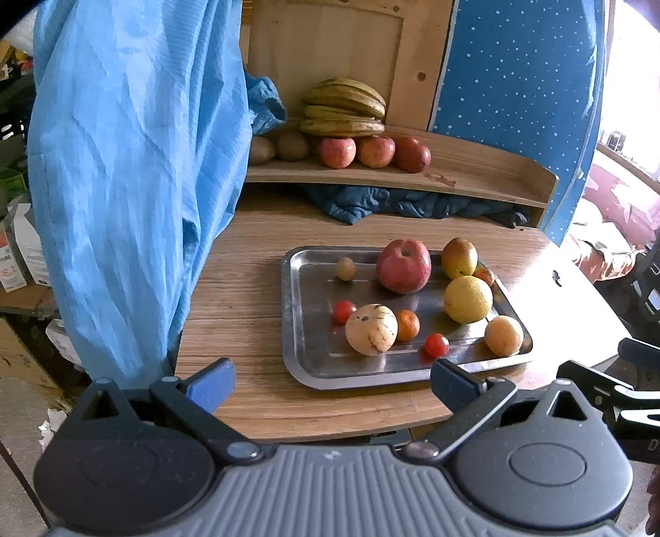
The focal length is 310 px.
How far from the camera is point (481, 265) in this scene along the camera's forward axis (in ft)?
1.395

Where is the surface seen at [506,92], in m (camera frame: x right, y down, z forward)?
(0.363, -0.403, 0.466)

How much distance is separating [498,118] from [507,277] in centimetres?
36.6

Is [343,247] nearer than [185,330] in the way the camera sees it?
No

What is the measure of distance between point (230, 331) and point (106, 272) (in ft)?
0.454

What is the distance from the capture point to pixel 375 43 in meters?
0.407

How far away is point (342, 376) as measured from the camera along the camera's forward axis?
0.867 ft

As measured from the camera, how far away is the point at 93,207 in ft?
0.632

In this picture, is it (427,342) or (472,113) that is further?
(472,113)

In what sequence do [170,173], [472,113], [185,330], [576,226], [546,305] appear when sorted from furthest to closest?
[576,226]
[472,113]
[546,305]
[185,330]
[170,173]

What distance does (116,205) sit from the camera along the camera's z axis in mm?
209

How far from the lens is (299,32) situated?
38.1cm

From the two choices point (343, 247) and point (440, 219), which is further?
point (440, 219)

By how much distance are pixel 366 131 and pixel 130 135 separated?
355mm

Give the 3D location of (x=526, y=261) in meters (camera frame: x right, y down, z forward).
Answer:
(0.352, -0.046, 0.474)

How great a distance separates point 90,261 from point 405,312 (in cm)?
31.0

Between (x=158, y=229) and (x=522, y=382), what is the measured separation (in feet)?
1.324

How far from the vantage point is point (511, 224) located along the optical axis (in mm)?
561

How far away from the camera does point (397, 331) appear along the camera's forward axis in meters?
0.281

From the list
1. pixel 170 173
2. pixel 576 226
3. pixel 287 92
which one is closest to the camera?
pixel 170 173

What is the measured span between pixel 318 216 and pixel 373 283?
0.169 metres

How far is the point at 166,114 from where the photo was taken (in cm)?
20.8

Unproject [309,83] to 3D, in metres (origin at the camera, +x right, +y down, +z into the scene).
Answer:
(-0.040, -0.353, 0.448)
